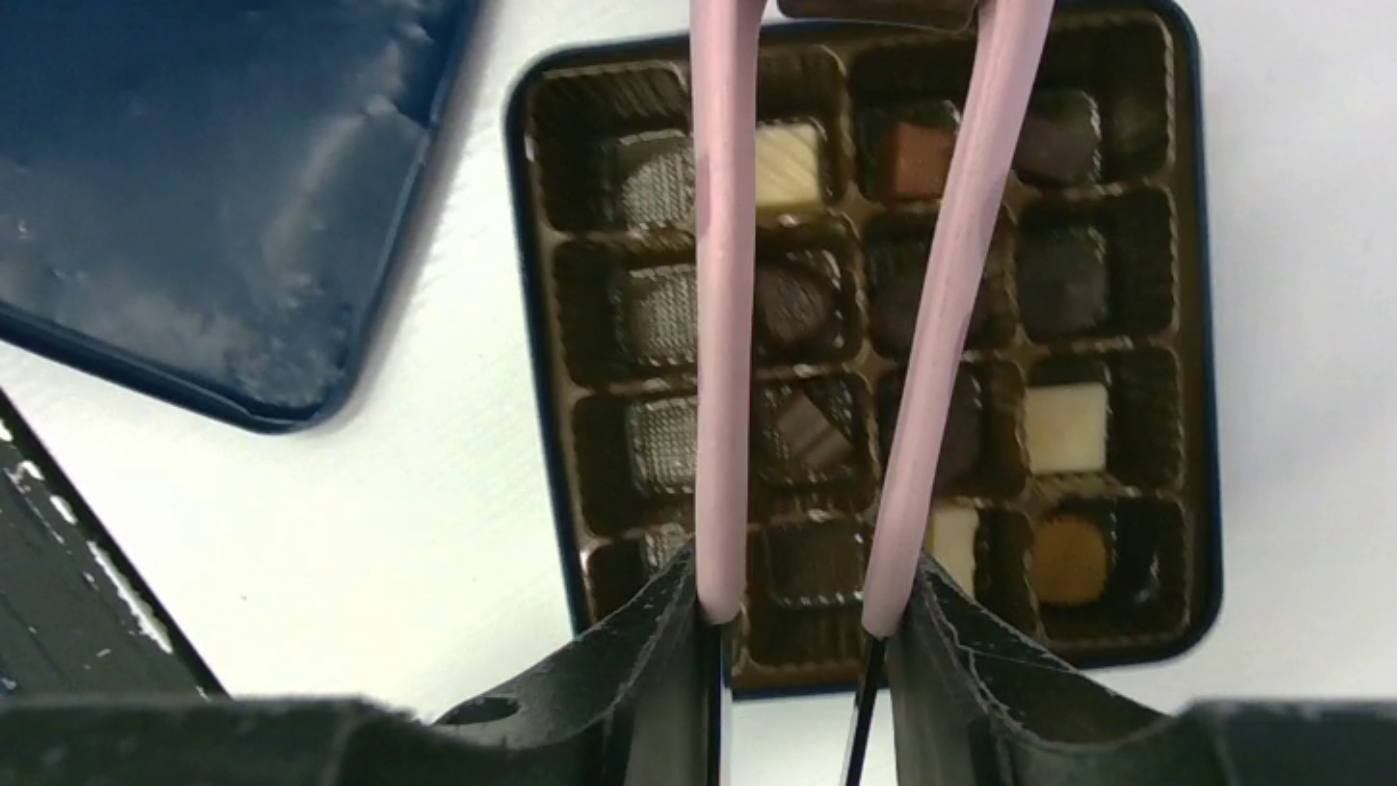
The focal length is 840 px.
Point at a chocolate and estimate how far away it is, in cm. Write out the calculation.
Pixel: (1064, 286)
Edges: (1063, 235), (1063, 336)
Apparent size = 336 − 235 = 101 px
Actual size ≈ 2.9 cm
Distance from the camera = focal length × actual size / apparent size = 840 × 2.9 / 101 = 24.1 cm
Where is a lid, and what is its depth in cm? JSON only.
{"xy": [218, 116], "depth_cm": 27.2}
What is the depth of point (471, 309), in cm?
28.2
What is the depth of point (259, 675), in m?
0.300
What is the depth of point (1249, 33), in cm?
26.7
